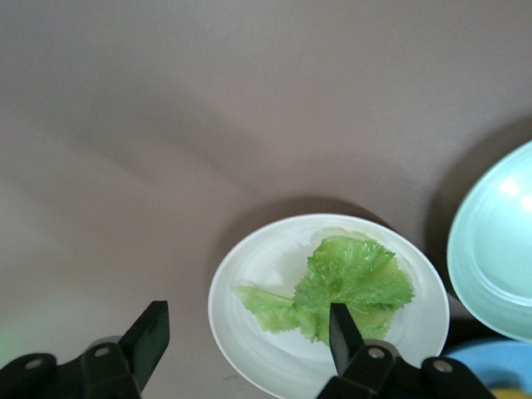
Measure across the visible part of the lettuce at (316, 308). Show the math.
True size ≈ 14.4 cm
Edges: (272, 332), (399, 264)
Apparent size = √((399 − 272)² + (332 − 264)²) = 144 px
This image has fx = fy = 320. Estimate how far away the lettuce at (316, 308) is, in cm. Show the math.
Distance from the camera = focal length × true size / apparent size = 320 × 14.4 / 144 = 32.0 cm
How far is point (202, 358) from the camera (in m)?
0.384
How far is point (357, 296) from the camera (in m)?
0.298
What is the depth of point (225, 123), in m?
0.288
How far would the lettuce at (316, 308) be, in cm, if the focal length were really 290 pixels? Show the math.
Distance from the camera = focal length × true size / apparent size = 290 × 14.4 / 144 = 29.0 cm
